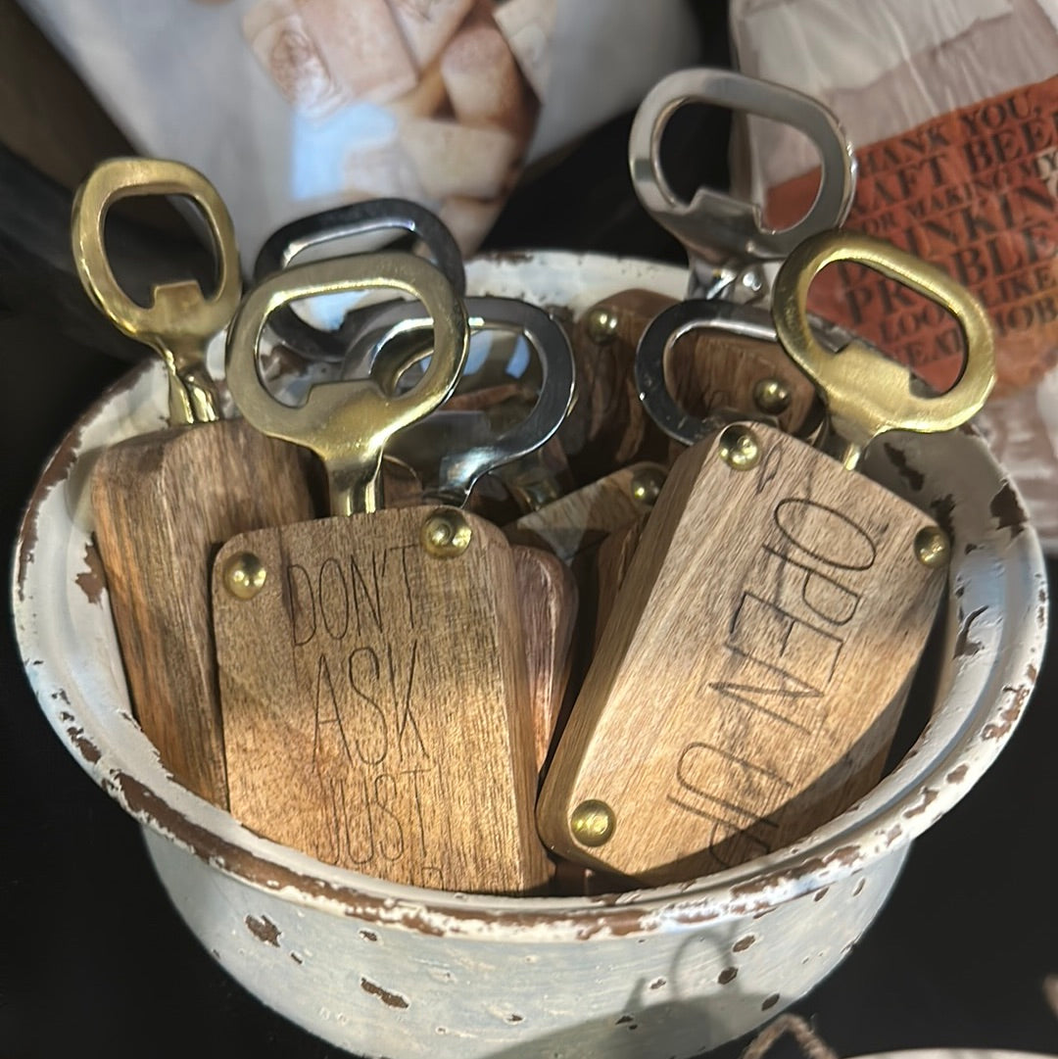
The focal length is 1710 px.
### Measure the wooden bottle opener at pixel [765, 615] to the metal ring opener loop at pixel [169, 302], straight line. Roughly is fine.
Best guess: 14 centimetres.

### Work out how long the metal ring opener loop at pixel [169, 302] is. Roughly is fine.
My estimate is 6 centimetres.

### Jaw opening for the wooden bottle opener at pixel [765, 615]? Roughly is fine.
I'd say 6 centimetres.

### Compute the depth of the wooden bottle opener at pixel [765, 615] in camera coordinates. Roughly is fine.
Roughly 34 centimetres.

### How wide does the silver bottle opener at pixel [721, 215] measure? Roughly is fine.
It measures about 5 centimetres.

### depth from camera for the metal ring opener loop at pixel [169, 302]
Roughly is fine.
35 centimetres, roughly.

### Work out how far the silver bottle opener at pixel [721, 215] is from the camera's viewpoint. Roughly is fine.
The silver bottle opener at pixel [721, 215] sits about 39 centimetres away.

